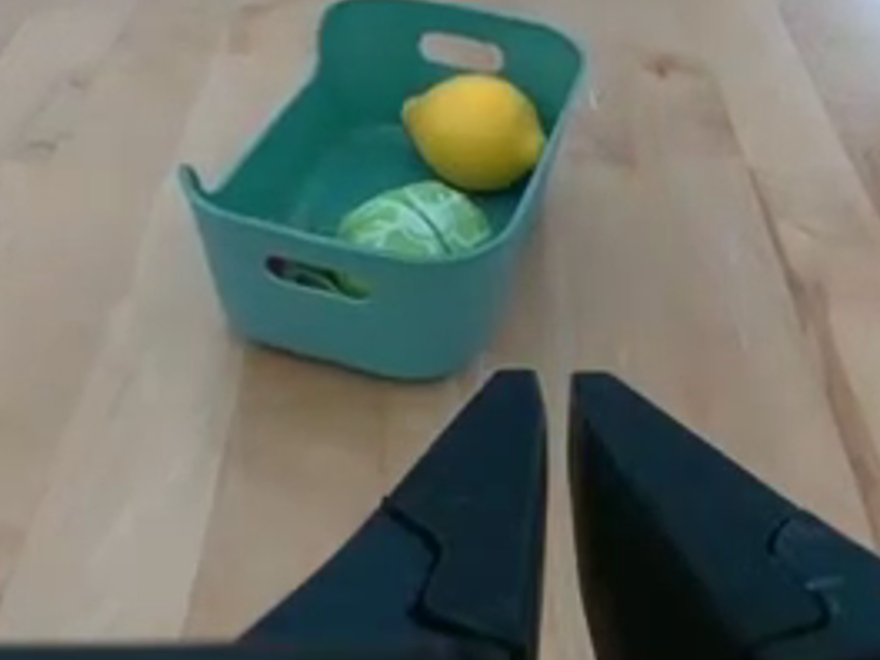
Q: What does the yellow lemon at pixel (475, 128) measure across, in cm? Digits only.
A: 4.2
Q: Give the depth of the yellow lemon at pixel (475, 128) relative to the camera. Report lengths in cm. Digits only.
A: 38.7
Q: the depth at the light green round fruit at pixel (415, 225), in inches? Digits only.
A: 13.0
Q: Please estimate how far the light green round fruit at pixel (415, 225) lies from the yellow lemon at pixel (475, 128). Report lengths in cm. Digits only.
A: 7.0
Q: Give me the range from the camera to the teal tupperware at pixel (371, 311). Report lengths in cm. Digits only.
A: 31.0
